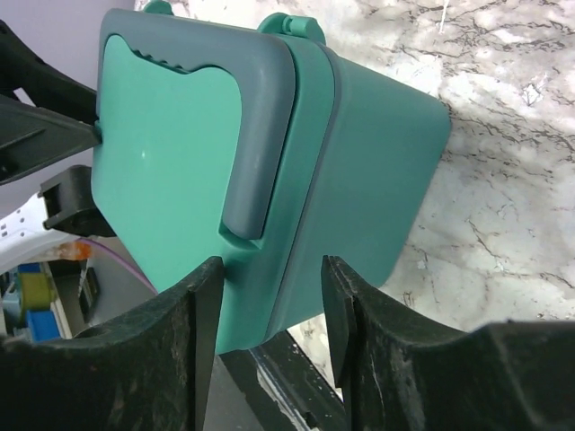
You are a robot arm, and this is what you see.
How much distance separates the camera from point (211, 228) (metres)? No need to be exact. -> 0.16
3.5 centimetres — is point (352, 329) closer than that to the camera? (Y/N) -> N
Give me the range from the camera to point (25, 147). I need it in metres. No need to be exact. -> 0.25
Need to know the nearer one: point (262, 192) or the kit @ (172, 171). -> point (262, 192)
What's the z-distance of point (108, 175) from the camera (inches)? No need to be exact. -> 10
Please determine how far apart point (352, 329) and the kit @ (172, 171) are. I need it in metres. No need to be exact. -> 0.13
